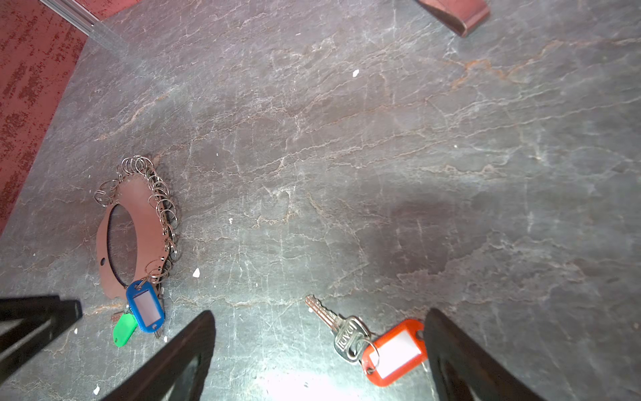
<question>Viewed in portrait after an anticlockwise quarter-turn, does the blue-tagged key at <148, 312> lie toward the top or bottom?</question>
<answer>bottom</answer>
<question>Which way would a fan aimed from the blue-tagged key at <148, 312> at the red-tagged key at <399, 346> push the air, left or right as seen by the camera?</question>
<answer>right</answer>
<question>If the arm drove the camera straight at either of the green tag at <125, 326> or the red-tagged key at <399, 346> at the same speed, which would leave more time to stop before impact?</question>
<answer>the green tag</answer>
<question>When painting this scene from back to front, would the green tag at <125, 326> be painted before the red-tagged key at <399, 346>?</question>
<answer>yes</answer>
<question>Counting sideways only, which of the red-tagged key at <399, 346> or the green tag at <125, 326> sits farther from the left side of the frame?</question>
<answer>the red-tagged key</answer>
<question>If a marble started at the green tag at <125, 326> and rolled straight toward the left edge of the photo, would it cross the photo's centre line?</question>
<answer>no</answer>
